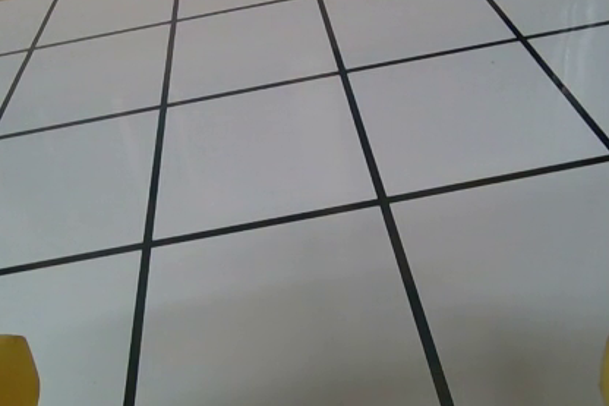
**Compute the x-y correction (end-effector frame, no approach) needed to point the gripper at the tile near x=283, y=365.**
0.8 cm to the left and 7.7 cm down

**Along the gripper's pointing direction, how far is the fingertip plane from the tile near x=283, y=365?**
7.1 cm

